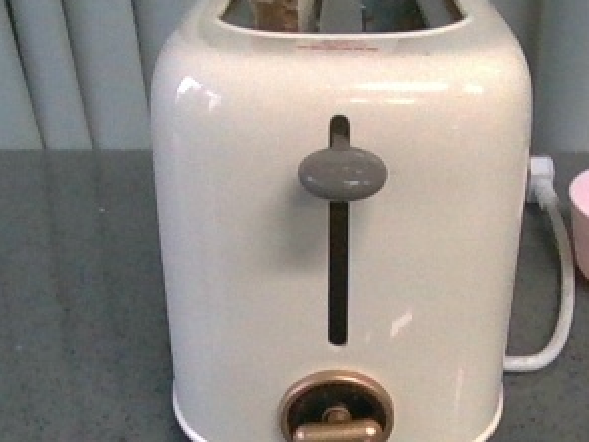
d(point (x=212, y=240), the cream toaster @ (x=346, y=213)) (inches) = 1.8
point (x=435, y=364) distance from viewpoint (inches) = 10.6
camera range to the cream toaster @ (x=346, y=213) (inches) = 9.3
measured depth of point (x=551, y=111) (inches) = 24.5
